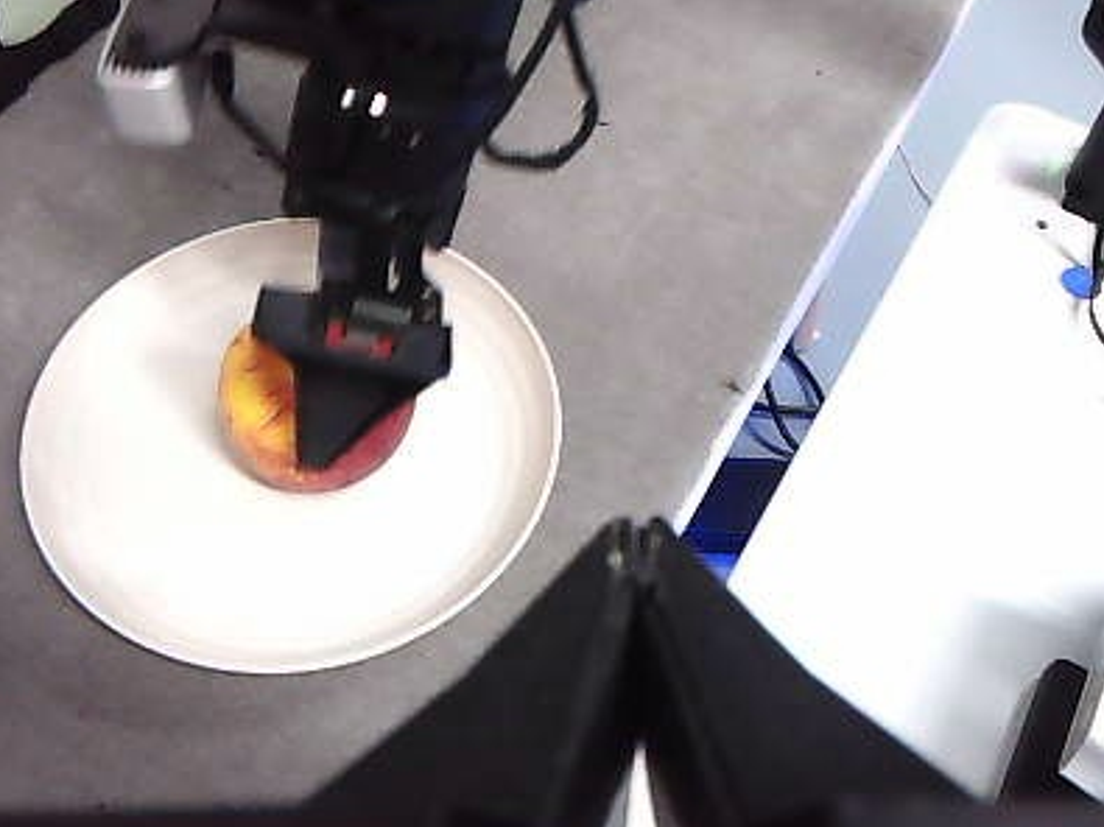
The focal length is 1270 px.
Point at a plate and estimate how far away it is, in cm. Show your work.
Pixel: (143, 557)
Opposite edges: (31, 397), (542, 505)
Size in the image = √((542 − 31)² + (505 − 397)²) = 522 px
Physical size ≈ 20.4 cm
Depth = focal length × physical size ÷ size in the image = 1270 × 20.4 ÷ 522 = 49.6 cm
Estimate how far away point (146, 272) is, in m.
0.532
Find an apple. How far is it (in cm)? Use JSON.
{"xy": [280, 428], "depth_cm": 47.0}
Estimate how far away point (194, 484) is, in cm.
49.3
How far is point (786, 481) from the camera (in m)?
0.549
